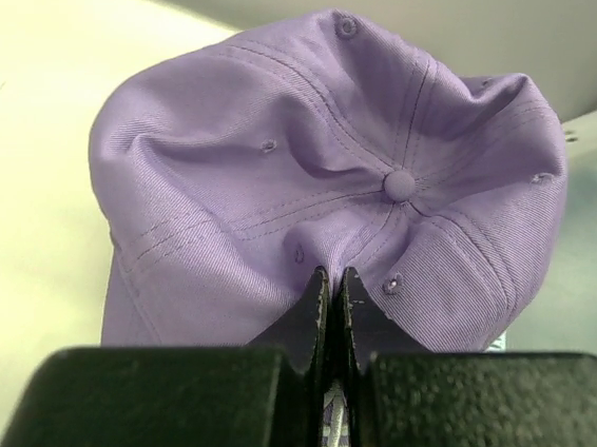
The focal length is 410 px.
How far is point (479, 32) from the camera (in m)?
0.702
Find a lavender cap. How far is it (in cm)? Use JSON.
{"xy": [318, 161], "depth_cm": 18.9}
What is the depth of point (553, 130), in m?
0.169
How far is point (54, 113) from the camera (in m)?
0.531
